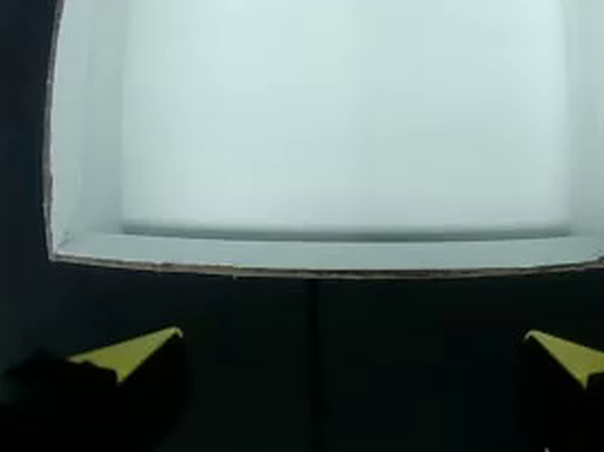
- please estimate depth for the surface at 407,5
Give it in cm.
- Around 32.4 centimeters.
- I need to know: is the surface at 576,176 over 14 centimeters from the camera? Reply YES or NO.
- YES.
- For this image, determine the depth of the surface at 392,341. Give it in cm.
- Around 36.1 centimeters.
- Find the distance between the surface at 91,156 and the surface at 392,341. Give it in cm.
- Around 27.4 centimeters.
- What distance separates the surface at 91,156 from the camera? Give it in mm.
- Around 319 millimeters.
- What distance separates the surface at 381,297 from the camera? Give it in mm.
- Around 358 millimeters.
